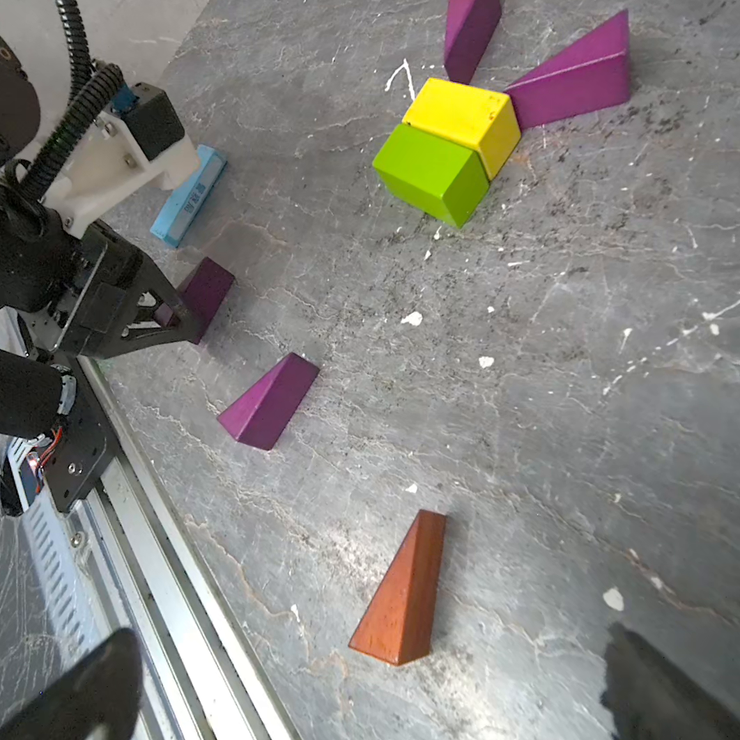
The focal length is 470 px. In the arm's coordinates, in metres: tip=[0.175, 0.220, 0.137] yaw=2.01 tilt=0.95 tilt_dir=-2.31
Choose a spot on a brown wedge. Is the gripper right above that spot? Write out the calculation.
Brown wedge: at (407, 593)
Going straight down, the gripper lands at: (524, 619)
Offset right in the image: about -0.041 m
Offset up in the image: about 0.009 m
Image right, in the arm's axes = (cos(yaw), sin(yaw)) = (cos(2.01), sin(2.01)) = (-0.425, 0.905)
Image up, in the arm's axes = (-sin(yaw), cos(yaw)) = (-0.905, -0.425)
Move = offset right * image right + offset up * image up = -0.041 * (-0.425, 0.905) + 0.009 * (-0.905, -0.425) = (0.009, -0.041) m
Target = tip + move = (0.175, 0.220) + (0.009, -0.041) = (0.184, 0.179) m
Length of the move = sqrt(0.009^2 + (-0.041)^2) = 0.042 m
Lined up (within 0.02 m)? 0.042 >= 0.02, so no
